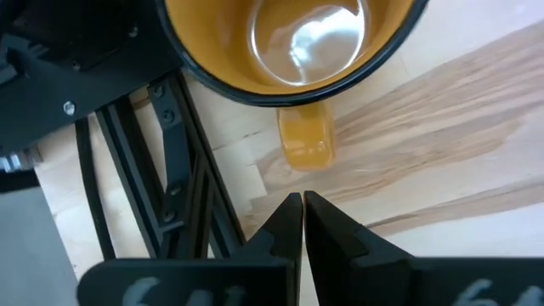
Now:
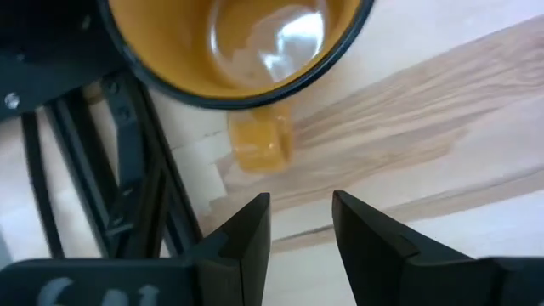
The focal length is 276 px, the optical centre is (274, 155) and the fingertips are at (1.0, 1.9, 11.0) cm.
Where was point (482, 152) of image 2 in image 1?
[539, 145]
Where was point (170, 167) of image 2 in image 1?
[212, 166]
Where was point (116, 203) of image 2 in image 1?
[164, 202]
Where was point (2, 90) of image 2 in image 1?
[61, 99]
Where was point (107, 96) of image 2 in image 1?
[153, 100]
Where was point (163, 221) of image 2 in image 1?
[208, 221]
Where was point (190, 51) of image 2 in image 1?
[231, 50]
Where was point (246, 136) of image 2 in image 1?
[292, 133]
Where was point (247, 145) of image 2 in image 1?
[294, 143]
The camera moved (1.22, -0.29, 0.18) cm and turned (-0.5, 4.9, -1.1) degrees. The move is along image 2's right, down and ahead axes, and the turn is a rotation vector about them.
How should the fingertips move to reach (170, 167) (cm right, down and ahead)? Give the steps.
Same point in image 1: (212, 166)
Lens distortion: small
Corrected for the turn = (212, 166) rotated by (0.5, -4.9, 1.1) degrees = (186, 162)
Disparity in x = 186 - 170 = 16 px
Pixels from centre = 186 - 274 = -88 px
Depth = (focal length · move right - pixels from centre · move ahead) / disparity = (276 · 1.22 - (-88) · 0.18) / 16 = (336.72 - (-15.84)) / 16 = 352.56 / 16 = 22.0 cm
Right of the camera = (x - centre x) · depth / focal length = (170 - 274) · 22.0 / 276 = -8.3 cm
Down from the camera = (y - centre y) · depth / focal length = (167 - 155) · 22.0 / 276 = 1.0 cm
Offset = (right, down, depth) - fingertips = (-8.3, 1.0, 22.0) - (1.0, 1.9, 11.0) = (-9.3, -0.9, 11.0) cm
Between the fingers? no
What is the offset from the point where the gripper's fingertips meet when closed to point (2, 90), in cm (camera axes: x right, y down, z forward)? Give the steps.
Same point in image 1: (61, 99)
Lens distortion: small
Corrected for the turn = (61, 99) rotated by (0.5, -4.9, 1.1) degrees = (21, 88)
Disparity in x = 21 - 2 = 19 px
Pixels from centre = 21 - 274 = -253 px
Depth = (focal length · move right - pixels from centre · move ahead) / disparity = (276 · 1.22 - (-253) · 0.18) / 19 = (336.72 - (-45.54)) / 19 = 382.26 / 19 = 20.1 cm
Right of the camera ≈ -20.0 cm
Down from the camera ≈ -4.8 cm
Offset = (right, down, depth) - fingertips = (-20.0, -4.8, 20.1) - (1.0, 1.9, 11.0) = (-21.0, -6.7, 9.1) cm
Between the fingers? no
